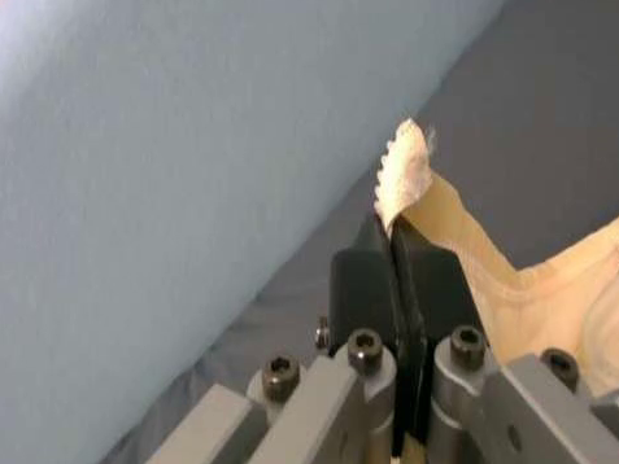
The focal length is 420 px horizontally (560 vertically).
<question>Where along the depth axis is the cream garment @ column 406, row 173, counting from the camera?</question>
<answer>13.6 cm.</answer>
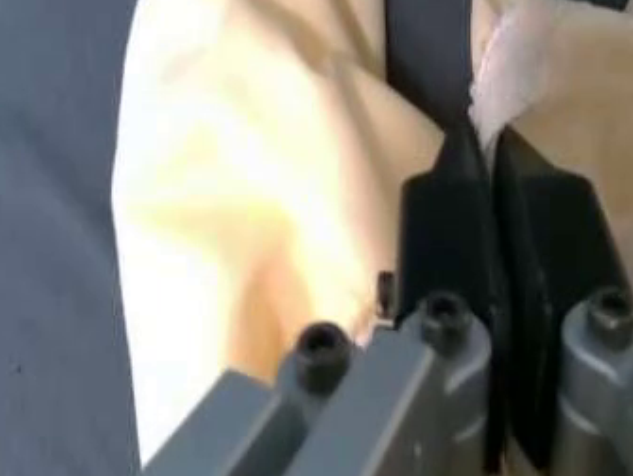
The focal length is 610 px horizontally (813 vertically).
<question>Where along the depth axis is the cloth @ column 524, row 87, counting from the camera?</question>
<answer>12.7 cm.</answer>
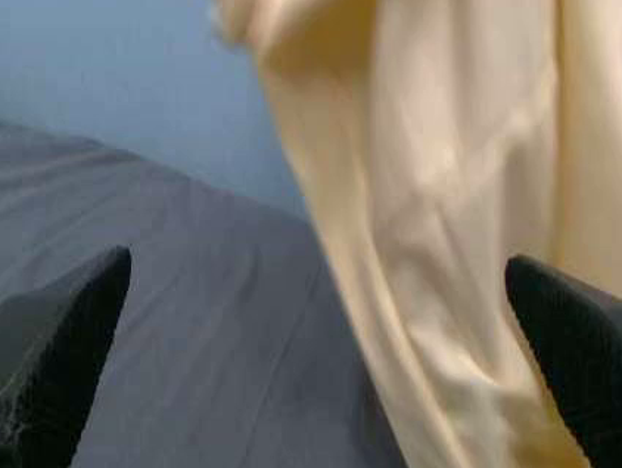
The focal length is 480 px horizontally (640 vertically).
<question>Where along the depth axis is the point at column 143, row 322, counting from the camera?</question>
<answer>42.2 cm.</answer>
